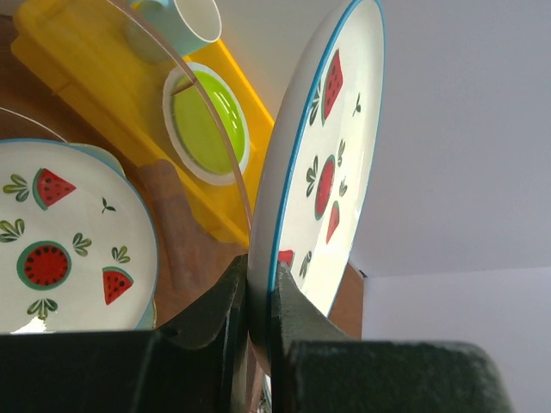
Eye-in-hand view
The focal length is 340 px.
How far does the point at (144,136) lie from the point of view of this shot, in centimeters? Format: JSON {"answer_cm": 35.8}
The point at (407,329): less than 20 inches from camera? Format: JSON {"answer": false}
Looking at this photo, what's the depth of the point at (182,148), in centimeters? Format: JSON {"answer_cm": 43.8}
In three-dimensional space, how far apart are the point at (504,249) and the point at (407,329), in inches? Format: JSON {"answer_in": 14.0}
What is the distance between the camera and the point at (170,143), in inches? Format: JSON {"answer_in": 16.7}
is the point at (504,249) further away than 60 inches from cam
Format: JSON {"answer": false}
